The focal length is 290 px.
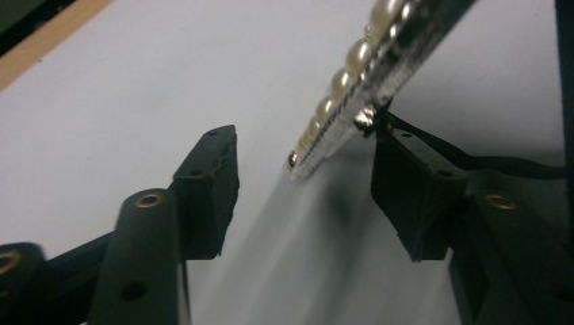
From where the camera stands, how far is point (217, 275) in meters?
0.132

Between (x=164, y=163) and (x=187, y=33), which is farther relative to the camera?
(x=187, y=33)

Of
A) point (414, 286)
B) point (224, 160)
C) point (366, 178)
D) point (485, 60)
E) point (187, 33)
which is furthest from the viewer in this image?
point (187, 33)

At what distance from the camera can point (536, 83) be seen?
15.4 centimetres

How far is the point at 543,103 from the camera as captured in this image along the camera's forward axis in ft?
0.484

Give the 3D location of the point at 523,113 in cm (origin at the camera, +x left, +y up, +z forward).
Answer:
(-11.9, 2.5, 14.7)

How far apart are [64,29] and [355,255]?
339 millimetres

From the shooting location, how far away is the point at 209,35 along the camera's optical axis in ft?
0.738

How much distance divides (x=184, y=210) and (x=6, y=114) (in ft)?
0.769

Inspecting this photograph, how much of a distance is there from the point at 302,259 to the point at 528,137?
4.83 inches

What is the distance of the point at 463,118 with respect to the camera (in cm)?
15.1

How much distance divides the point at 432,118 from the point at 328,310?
0.109m

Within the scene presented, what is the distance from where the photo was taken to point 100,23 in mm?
262

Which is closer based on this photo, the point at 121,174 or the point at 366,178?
the point at 366,178

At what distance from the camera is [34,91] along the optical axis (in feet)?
0.745

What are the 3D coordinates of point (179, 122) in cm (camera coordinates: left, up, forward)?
(6.8, 2.5, 18.4)

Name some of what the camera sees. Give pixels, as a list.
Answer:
- band (352,61)

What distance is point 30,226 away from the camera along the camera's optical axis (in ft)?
0.535
